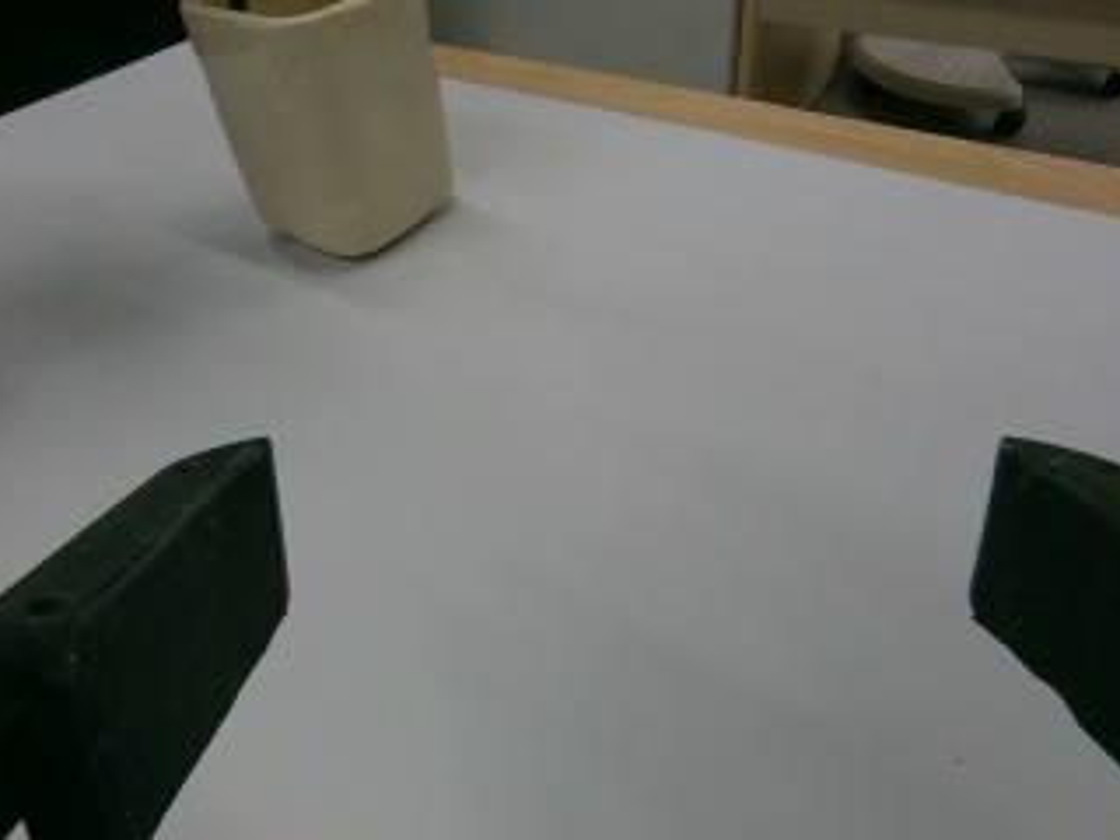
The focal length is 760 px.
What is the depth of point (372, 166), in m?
0.326
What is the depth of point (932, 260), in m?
0.325
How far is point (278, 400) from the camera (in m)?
0.291
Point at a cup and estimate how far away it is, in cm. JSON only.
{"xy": [327, 117], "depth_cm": 30.3}
